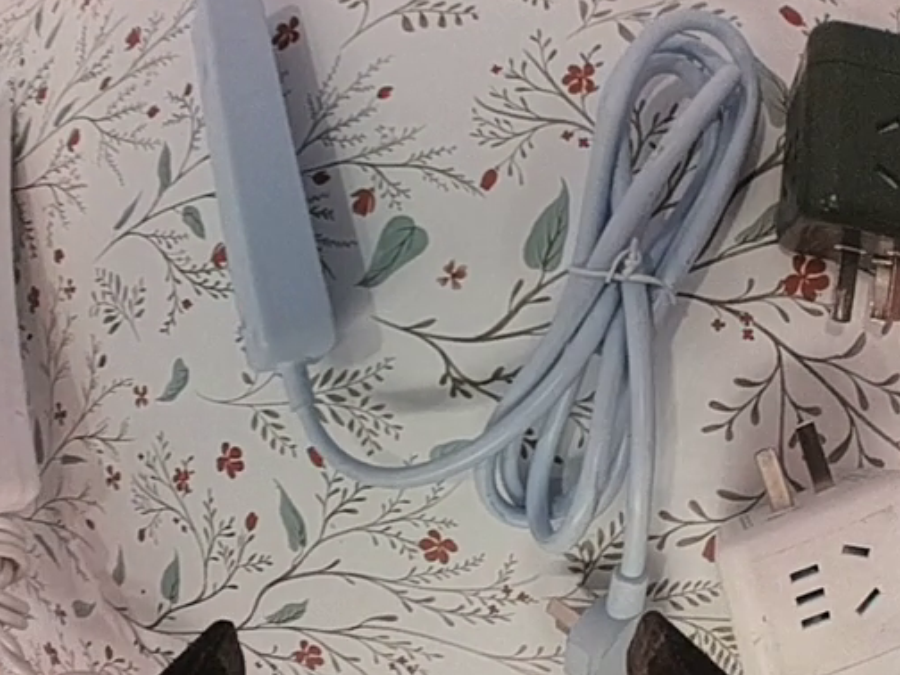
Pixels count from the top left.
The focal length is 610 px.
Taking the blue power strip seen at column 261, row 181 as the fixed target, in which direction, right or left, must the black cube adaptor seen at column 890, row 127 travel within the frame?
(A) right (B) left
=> (B)
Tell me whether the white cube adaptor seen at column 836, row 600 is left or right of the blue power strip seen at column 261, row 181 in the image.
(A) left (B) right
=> (B)
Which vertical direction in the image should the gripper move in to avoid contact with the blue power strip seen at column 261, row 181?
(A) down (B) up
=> (A)
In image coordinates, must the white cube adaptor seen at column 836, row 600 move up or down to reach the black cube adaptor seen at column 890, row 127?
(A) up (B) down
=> (A)
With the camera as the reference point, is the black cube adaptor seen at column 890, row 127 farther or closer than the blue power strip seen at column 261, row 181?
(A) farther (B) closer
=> (B)
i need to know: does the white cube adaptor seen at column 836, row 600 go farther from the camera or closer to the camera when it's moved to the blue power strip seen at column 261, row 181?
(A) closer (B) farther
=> (B)
